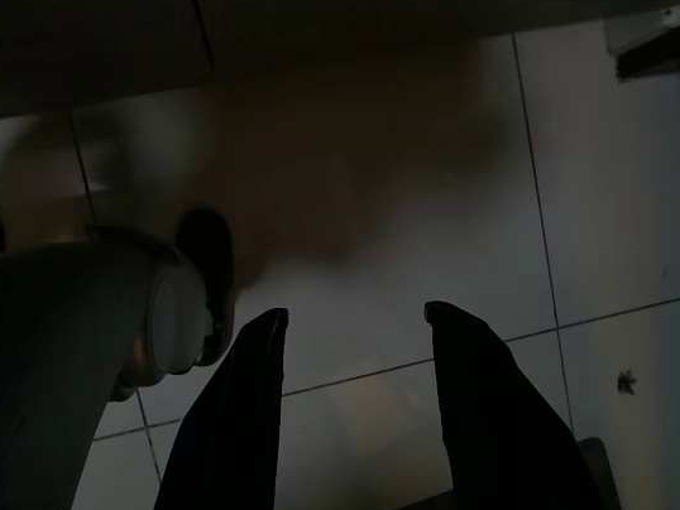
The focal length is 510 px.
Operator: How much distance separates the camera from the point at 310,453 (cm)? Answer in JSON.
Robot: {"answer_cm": 64.8}
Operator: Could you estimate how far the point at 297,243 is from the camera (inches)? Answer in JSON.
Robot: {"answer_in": 24.2}
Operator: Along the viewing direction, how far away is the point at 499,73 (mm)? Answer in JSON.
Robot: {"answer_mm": 630}
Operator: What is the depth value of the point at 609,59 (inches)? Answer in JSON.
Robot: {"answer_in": 25.6}
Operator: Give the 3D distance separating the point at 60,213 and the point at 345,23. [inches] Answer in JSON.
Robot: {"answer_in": 15.1}
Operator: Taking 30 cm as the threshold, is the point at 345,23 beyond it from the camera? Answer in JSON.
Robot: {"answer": true}
